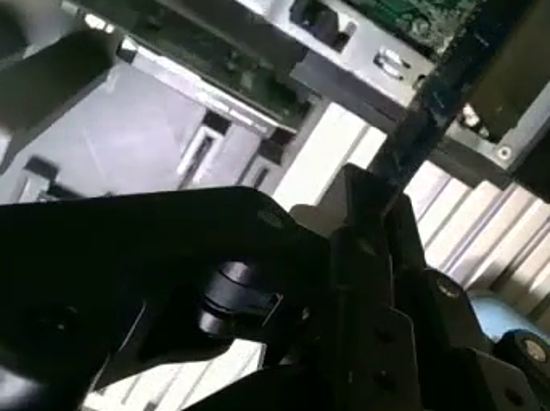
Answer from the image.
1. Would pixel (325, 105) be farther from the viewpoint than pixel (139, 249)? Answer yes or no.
yes
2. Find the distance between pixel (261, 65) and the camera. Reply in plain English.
35.0 cm.
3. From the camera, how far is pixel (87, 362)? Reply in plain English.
That's 7.3 cm.
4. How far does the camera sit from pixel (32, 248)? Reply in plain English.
Its depth is about 8.4 cm.
